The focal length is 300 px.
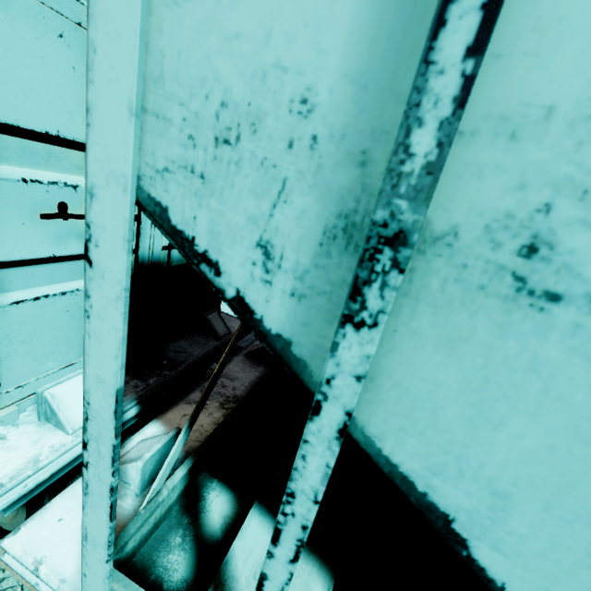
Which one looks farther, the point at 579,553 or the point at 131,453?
the point at 131,453

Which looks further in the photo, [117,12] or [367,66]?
[117,12]

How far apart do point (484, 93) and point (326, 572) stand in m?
1.82

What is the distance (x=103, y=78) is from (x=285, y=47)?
1.33ft

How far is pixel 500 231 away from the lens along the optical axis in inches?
18.3

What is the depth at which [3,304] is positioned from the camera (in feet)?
5.63

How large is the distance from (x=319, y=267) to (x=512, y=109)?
14.7 inches

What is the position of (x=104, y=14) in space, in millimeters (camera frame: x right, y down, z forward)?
(-381, -561, 590)

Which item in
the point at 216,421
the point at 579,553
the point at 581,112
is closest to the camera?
the point at 581,112

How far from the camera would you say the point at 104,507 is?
1.00 m

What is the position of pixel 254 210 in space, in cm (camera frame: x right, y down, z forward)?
(-8, -17, 59)

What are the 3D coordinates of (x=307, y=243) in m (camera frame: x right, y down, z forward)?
(0.02, -0.10, 0.57)

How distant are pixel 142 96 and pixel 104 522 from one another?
1314 mm

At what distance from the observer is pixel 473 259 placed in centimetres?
49

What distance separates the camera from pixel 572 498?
52cm

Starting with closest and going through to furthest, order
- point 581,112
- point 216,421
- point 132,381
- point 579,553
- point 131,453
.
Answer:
point 581,112 < point 579,553 < point 131,453 < point 216,421 < point 132,381

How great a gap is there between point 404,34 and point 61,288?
238 centimetres

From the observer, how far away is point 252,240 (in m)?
0.61

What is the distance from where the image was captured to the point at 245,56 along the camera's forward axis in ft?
1.75

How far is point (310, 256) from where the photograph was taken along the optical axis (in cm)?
58

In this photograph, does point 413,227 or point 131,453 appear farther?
point 131,453

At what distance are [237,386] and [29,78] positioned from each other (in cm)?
248

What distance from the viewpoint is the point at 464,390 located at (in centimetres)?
54
